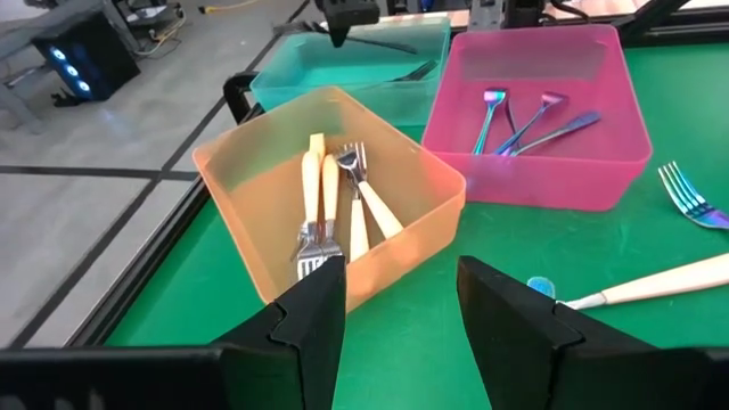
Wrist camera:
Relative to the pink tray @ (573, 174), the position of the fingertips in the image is lower.
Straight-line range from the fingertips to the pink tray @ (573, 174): 0.263 m.
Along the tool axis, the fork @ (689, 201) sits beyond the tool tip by 0.210 m.
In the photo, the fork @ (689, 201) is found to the right of the gripper.
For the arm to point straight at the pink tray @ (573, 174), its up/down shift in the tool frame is 0.024 m down.
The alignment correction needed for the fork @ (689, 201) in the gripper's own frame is 0.273 m right and 0.048 m down.
